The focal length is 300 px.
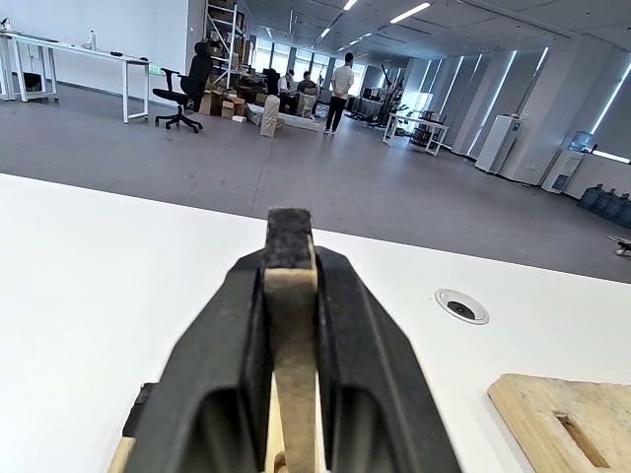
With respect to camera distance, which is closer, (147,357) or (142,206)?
(147,357)

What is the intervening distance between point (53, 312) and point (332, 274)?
0.833 feet

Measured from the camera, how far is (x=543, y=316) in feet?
1.273

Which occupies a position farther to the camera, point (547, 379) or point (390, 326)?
point (547, 379)

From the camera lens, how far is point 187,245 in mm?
347

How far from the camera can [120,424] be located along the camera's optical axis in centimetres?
16.7

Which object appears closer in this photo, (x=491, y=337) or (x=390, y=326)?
(x=390, y=326)

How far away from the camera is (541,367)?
296 millimetres

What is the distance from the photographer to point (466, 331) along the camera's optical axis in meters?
0.320

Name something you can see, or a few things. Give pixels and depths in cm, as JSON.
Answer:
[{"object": "crossbar", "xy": [292, 334], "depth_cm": 7.5}]

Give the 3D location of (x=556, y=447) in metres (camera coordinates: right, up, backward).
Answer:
(0.154, -0.127, -0.189)

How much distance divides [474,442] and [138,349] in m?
0.242

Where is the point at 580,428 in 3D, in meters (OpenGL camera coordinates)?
(0.184, -0.124, -0.205)

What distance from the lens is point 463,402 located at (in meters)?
0.232

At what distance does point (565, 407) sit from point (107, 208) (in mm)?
504

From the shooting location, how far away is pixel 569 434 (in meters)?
0.206

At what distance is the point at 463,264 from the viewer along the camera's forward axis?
0.480 meters

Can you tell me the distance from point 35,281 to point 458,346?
38.4 centimetres
